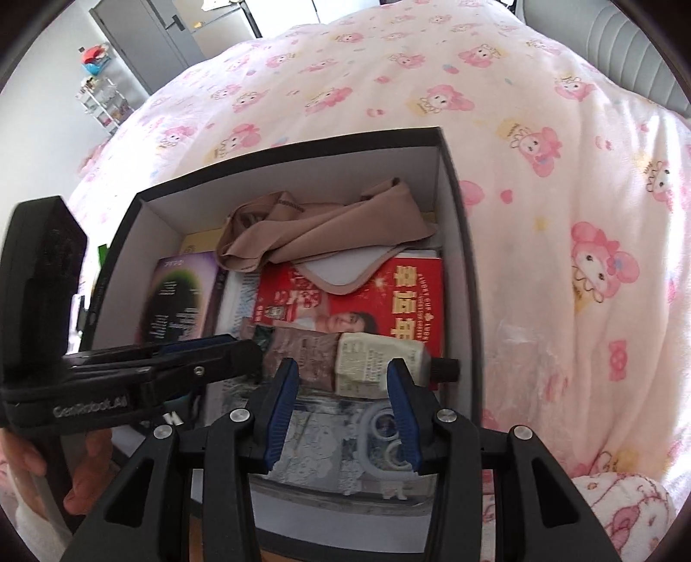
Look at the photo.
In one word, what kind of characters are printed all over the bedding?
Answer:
Cartoon
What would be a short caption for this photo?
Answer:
Gripper reaching into a box of assorted items
Give me the range from the camera to the squeezed tube located at (367, 359). Report lengths in millimeters. A rough figure will do. Say it as you would aloud.
Answer:
one hundred forty-four millimetres
What distance is pixel (273, 186) from the camera at? Report lengths in millimeters. A rough figure will do. Say it as you would aloud.
Answer:
two hundred three millimetres
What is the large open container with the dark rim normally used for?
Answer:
It is used for storing and keeping items together.
Estimate the extra distance from the camera to the pink cartoon-print bedspread located at (562, 216) compared with pixel (557, 411). Report lengths in millimeters. A rough figure will do. Say it as you would aloud.
Answer:
forty-seven millimetres
